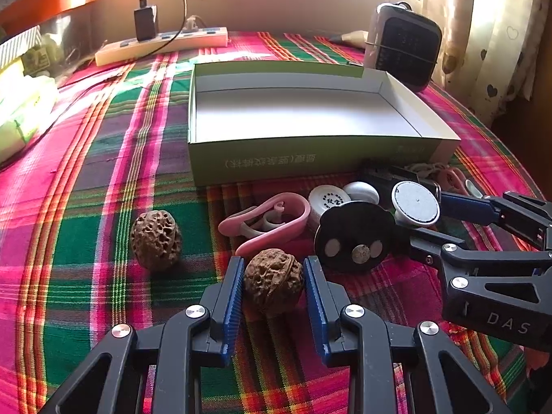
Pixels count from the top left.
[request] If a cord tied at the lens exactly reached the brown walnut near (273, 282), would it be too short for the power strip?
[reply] Yes
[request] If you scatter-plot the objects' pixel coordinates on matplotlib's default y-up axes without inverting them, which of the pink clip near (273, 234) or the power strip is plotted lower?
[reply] The power strip
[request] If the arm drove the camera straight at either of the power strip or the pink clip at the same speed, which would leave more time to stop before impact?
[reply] The power strip
